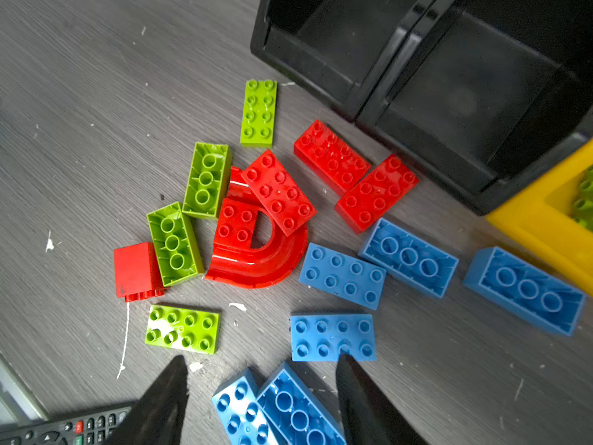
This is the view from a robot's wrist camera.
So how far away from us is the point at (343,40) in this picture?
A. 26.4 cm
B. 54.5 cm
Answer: A
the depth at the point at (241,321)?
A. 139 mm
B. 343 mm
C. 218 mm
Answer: C
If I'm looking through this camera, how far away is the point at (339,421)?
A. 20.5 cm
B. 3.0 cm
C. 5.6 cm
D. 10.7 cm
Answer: A
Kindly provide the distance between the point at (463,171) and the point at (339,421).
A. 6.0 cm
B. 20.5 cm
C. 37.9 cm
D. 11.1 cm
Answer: B
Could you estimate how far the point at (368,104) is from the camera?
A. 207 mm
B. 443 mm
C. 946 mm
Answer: A
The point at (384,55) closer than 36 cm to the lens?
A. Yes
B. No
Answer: A
